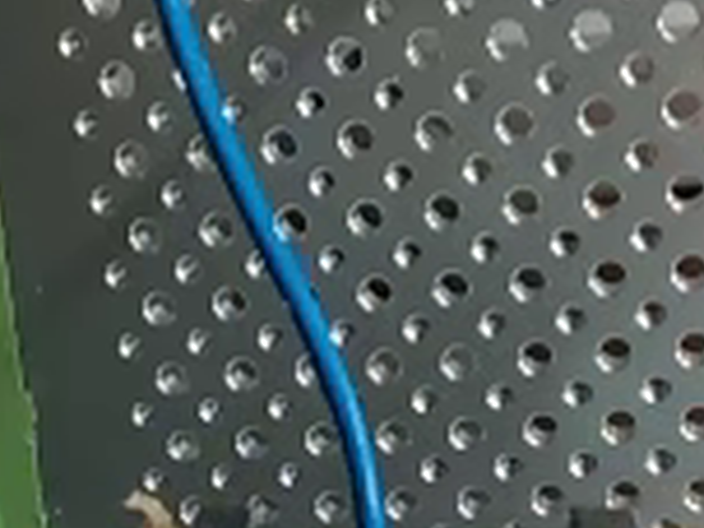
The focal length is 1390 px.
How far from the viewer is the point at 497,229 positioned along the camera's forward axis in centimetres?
35.2

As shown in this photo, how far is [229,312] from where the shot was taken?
37.6 centimetres

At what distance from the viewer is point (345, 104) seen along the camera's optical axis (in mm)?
353

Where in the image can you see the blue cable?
(247, 206)

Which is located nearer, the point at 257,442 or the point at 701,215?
the point at 701,215

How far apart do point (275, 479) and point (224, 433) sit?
0.063ft

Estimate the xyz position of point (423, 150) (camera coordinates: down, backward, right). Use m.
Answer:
(-0.028, -0.351, 0.018)

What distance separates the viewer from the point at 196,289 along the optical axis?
1.227ft

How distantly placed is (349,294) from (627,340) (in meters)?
0.07

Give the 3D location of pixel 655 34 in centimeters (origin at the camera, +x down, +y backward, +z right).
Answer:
(-5.3, -33.3, 7.1)

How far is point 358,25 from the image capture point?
347 mm

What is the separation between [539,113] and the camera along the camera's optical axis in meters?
0.34

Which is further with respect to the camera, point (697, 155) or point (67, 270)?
point (67, 270)

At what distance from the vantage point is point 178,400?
1.258 ft

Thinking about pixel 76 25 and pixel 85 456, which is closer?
pixel 76 25

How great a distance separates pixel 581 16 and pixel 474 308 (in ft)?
0.25

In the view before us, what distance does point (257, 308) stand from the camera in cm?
37.1

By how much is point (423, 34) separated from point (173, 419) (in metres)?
0.12
